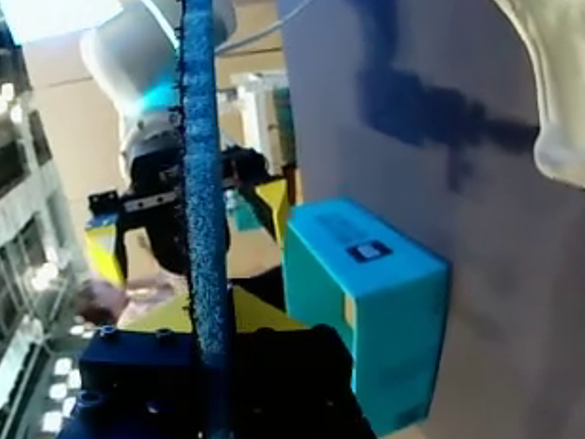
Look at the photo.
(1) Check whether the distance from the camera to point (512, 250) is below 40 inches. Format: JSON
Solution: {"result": true}
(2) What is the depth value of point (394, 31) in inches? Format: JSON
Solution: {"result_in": 19.2}
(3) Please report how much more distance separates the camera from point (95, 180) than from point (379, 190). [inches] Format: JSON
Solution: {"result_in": 62.6}
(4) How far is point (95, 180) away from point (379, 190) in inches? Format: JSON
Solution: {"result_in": 82.3}
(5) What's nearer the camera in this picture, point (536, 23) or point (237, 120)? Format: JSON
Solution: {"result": "point (536, 23)"}
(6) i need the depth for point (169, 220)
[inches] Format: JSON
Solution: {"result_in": 11.5}
